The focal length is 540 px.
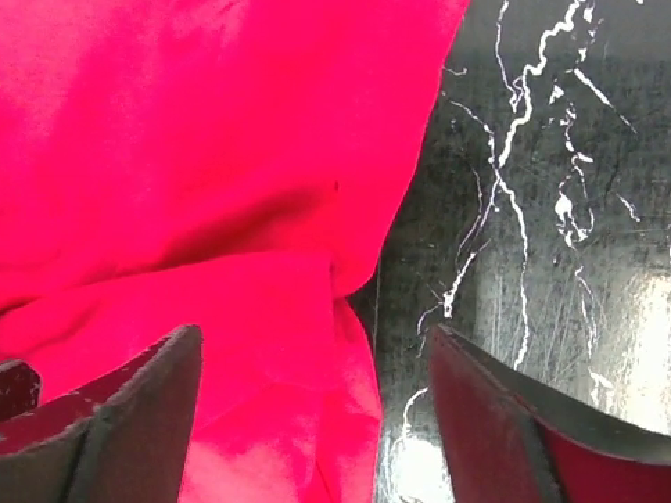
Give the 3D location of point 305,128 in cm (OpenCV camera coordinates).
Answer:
(-1.1, -4.4, 19.7)

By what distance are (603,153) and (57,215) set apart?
214 mm

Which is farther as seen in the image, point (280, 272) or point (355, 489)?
point (355, 489)

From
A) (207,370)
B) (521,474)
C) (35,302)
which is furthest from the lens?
(35,302)

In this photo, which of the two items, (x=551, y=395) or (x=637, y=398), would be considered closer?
(x=551, y=395)

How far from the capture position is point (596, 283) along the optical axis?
209 mm

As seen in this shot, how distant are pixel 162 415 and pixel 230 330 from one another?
7.3cm

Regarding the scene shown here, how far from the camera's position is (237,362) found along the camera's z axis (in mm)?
184

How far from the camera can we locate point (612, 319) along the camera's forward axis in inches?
8.26

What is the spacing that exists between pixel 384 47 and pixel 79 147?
12.4 centimetres

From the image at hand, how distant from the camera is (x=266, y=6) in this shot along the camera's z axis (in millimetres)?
192

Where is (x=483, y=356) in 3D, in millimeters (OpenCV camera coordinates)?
(32, 23, 119)

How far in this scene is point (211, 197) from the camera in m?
0.202

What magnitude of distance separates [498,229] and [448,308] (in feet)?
0.118

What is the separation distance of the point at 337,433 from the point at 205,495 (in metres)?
0.056

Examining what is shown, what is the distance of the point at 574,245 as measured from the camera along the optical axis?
0.209 metres

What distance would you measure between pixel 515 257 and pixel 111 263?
0.157 meters

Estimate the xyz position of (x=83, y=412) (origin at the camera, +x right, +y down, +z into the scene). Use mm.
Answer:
(-41, 26, 86)

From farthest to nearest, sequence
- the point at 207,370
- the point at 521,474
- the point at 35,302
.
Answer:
the point at 35,302, the point at 207,370, the point at 521,474

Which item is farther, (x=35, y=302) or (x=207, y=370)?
(x=35, y=302)

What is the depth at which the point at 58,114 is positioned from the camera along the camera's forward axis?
0.213 m

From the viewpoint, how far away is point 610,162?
0.672 feet

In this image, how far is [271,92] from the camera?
0.196m
